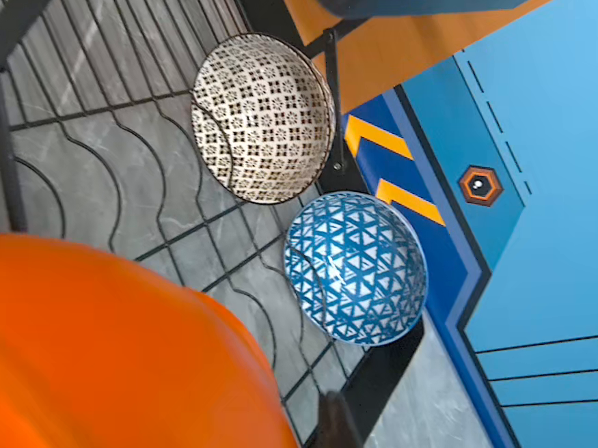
the spot at pixel <572, 343> distance from viewpoint: 0.533 m
estimated 3D distance, the spot at pixel <454, 82> to the spot at pixel <93, 69>: 0.357 m
additional distance the spot at pixel <443, 149> beyond the spot at pixel <93, 69>: 0.206 m
